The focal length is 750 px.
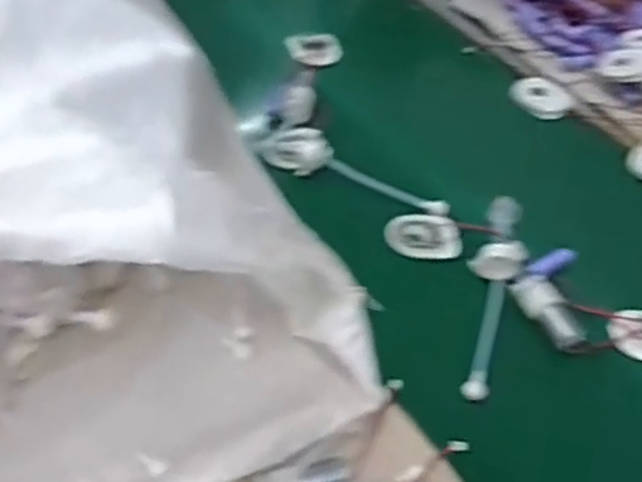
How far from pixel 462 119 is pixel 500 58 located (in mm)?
151

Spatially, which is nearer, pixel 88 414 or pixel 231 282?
pixel 88 414

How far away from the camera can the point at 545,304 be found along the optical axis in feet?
2.003

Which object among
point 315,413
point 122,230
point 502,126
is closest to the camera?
point 122,230

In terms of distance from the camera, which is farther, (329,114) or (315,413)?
(329,114)

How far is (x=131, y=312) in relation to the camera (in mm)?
542

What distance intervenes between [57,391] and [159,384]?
0.221 ft

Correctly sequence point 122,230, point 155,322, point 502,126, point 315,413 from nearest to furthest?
1. point 122,230
2. point 315,413
3. point 155,322
4. point 502,126

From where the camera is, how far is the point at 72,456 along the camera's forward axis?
468 mm

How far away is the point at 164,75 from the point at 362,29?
2.283ft

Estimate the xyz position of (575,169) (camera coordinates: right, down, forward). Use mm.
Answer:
(318, -89, 959)

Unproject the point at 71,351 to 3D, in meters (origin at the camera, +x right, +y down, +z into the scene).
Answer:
(-0.173, 0.076, 0.513)

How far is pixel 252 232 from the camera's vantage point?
1.406 ft

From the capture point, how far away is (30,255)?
32.9 cm

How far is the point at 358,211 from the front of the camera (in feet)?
2.296

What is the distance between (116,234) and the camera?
1.128 ft

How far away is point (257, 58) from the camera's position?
958mm

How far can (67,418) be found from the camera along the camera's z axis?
0.483 metres

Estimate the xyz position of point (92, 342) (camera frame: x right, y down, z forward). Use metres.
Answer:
(-0.160, 0.071, 0.521)

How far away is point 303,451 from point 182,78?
0.242 metres

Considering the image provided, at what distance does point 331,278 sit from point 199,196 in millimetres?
135

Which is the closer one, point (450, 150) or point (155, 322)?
point (155, 322)

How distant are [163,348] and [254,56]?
0.528m
